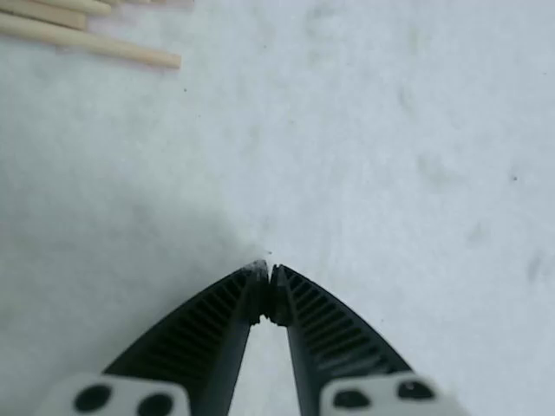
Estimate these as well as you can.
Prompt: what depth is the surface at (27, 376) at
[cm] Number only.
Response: 12.6

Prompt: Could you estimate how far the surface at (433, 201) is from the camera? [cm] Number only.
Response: 17.8

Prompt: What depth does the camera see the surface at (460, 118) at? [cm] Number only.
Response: 17.9

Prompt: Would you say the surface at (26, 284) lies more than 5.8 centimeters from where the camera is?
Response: Yep.

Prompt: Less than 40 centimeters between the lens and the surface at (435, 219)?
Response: Yep.

